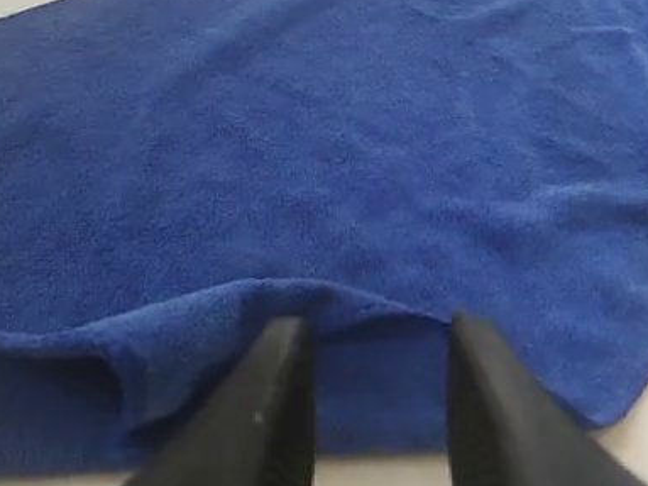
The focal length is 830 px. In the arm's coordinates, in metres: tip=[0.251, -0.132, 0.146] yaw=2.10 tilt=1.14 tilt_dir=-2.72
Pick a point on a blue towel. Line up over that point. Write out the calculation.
Blue towel: at (537, 134)
Spot straight below the gripper: below the picture
Error right in the picture ≈ 0.111 m
Error up in the picture ≈ 0.213 m
Picture right, in the arm's axes = (cos(yaw), sin(yaw)) = (cos(2.10), sin(2.10)) = (-0.505, 0.863)
Picture up, in the arm's axes = (-sin(yaw), cos(yaw)) = (-0.863, -0.505)
Move = error right × picture right + error up × picture up = 0.111 × (-0.505, 0.863) + 0.213 × (-0.863, -0.505) = (-0.240, -0.012) m
New position = tip + move = (0.251, -0.132) + (-0.240, -0.012) = (0.011, -0.144) m
Distance to move = √((-0.240)² + (-0.012)²) = 0.240 m
Lined up to begin with (within 0.02 m)? 0.240 ≥ 0.02, so no
